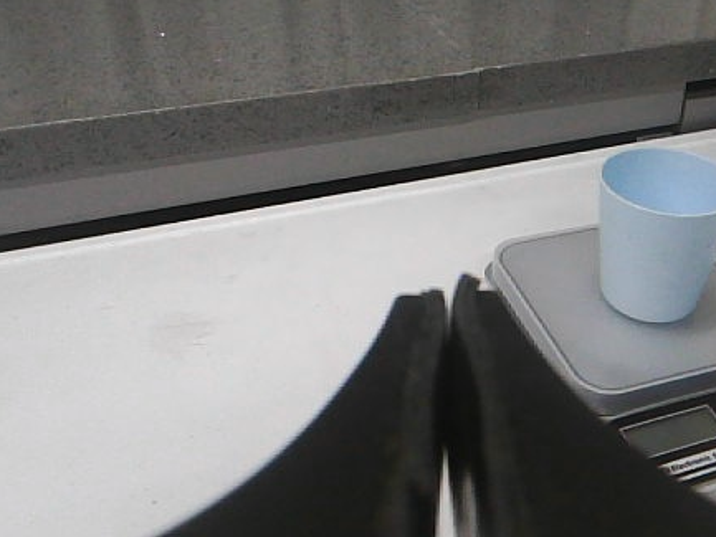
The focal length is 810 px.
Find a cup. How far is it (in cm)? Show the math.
Position in the image: (667, 199)
Opposite edges: (663, 322), (670, 150)
Size in the image = sqrt((670 - 663)^2 + (322 - 150)^2) = 172 px
Physical size ≈ 10.1 cm
Distance from the camera = focal length * physical size / size in the image = 810 * 10.1 / 172 = 47.6 cm
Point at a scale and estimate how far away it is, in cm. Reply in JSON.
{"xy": [711, 392], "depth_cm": 44.8}
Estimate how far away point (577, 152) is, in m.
0.74
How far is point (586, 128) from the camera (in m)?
0.74
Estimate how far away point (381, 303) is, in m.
0.55
